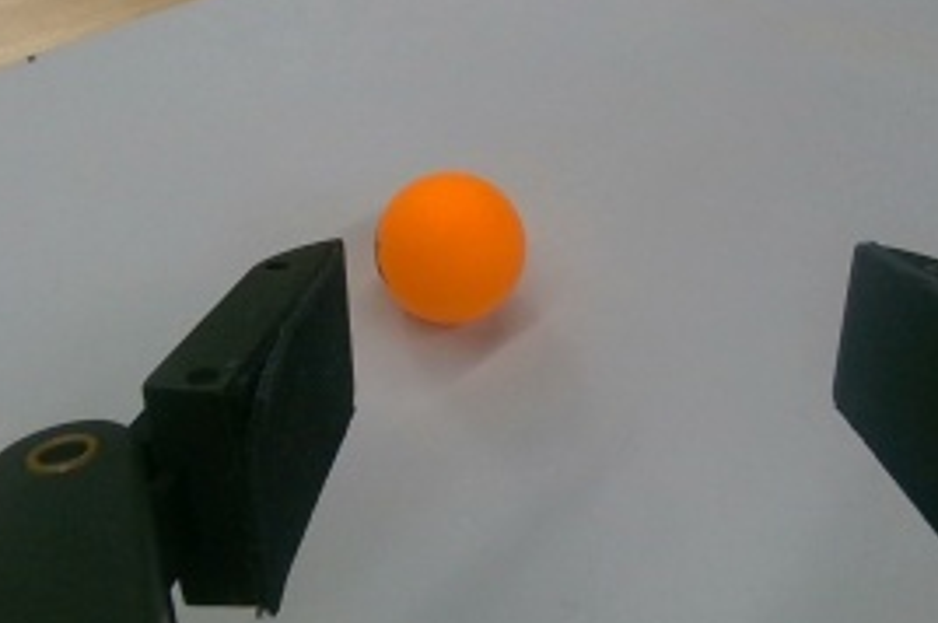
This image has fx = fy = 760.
the small smooth orange plastic ball seen at (453, 246) span across: 1.5 inches
the small smooth orange plastic ball seen at (453, 246) z-depth: 7.5 inches
